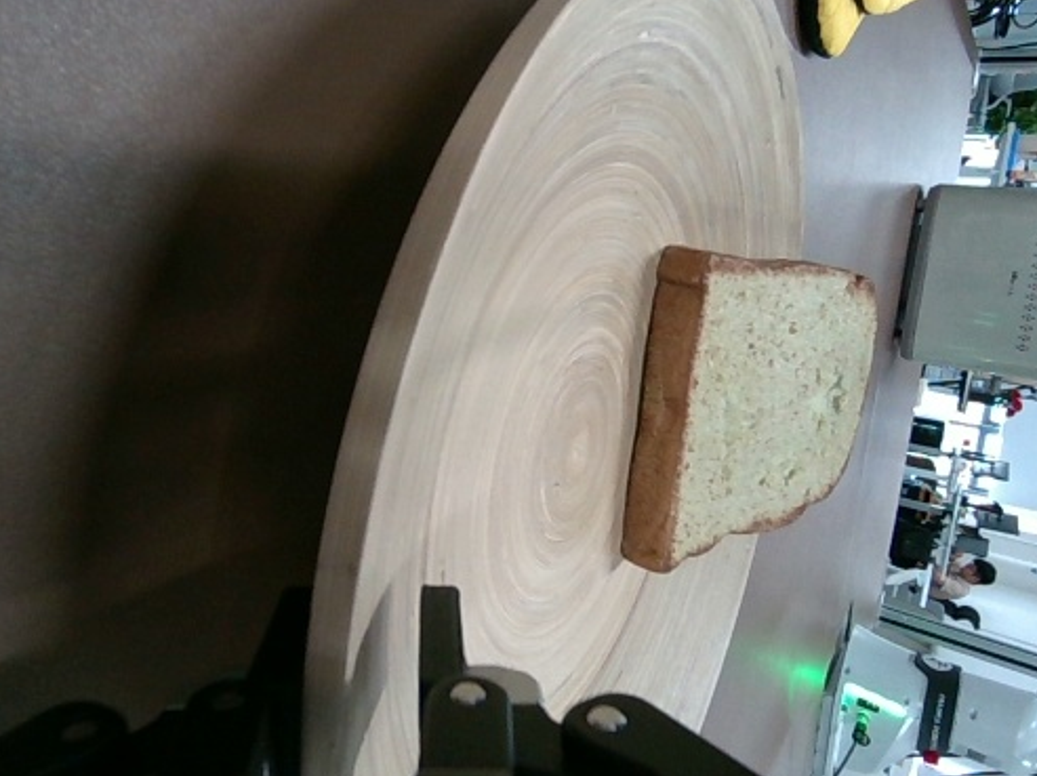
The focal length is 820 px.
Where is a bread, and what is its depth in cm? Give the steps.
Pixel: (758, 360)
Opposite edges: (734, 532), (771, 262)
Span in the image = √((771 - 734)² + (532 - 262)²) = 273 px
Actual span ≈ 10.5 cm
Distance = focal length · actual span / span in the image = 820 · 10.5 / 273 = 31.5 cm
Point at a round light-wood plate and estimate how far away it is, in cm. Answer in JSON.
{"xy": [632, 127], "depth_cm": 22.3}
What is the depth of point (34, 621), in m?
0.127
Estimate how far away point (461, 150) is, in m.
0.128
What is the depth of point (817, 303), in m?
0.319
